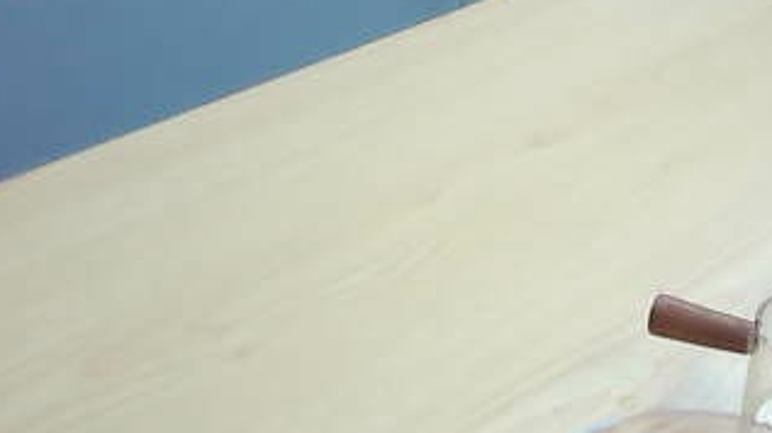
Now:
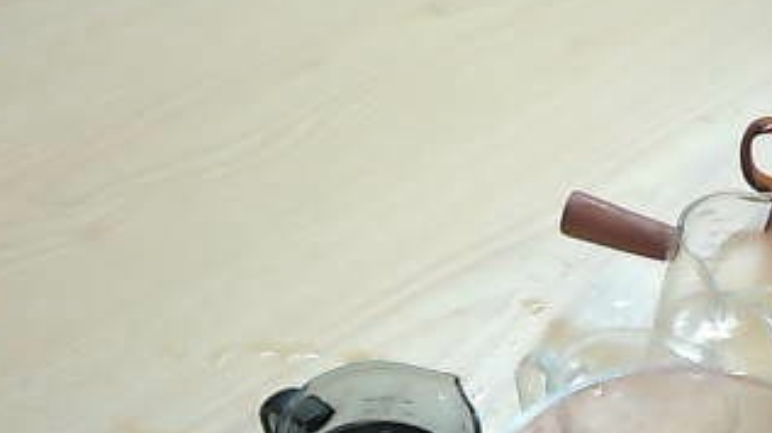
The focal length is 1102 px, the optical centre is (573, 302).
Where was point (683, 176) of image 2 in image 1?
[767, 277]
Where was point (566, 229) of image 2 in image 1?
[653, 330]
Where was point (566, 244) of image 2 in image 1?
[657, 344]
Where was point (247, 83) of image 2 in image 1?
[370, 219]
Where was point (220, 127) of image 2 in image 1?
[347, 258]
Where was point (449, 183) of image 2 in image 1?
[550, 296]
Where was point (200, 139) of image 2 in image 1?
[330, 270]
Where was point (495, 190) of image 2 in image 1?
[592, 301]
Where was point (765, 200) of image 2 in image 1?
out of view
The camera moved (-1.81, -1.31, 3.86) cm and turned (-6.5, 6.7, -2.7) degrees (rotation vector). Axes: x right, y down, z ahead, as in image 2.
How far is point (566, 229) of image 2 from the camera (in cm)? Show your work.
Match in image 1: (653, 330)
Lens distortion: small
With the camera's turn undone = (653, 330) rotated by (6.5, -6.7, 2.7) degrees = (525, 205)
Shift in x = 525 − 566 = -41 px
Pixels from centre = 525 − 573 = -48 px
Depth = (focal length × move right − pixels from centre × move ahead) / shift = (1102 × (-1.81) − (-48) × 3.86) / (-41) = (-1994.62 − (-185.28)) / (-41) = -1809.34 / (-41) = 44.1 cm
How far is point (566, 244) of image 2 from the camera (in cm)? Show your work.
Match in image 1: (657, 344)
Lens distortion: small
With the camera's turn undone = (657, 344) rotated by (6.5, -6.7, 2.7) degrees = (529, 220)
Shift in x = 529 − 566 = -37 px
Pixels from centre = 529 − 573 = -44 px
Depth = (focal length × move right − pixels from centre × move ahead) / shift = (1102 × (-1.81) − (-44) × 3.86) / (-37) = (-1994.62 − (-169.84)) / (-37) = -1824.78 / (-37) = 49.3 cm
